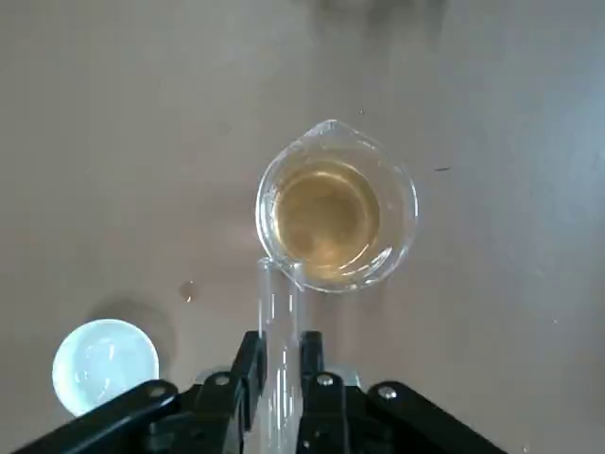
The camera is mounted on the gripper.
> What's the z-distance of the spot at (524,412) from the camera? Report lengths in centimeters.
The depth is 28.1 centimeters.
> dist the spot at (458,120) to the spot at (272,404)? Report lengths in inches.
Looks like 9.5 inches.
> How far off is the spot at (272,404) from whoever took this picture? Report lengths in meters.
Around 0.155 meters.
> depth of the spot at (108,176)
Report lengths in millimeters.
Its depth is about 261 millimeters.
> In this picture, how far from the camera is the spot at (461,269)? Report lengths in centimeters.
Depth: 27.9 centimeters.
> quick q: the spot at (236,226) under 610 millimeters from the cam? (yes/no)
yes
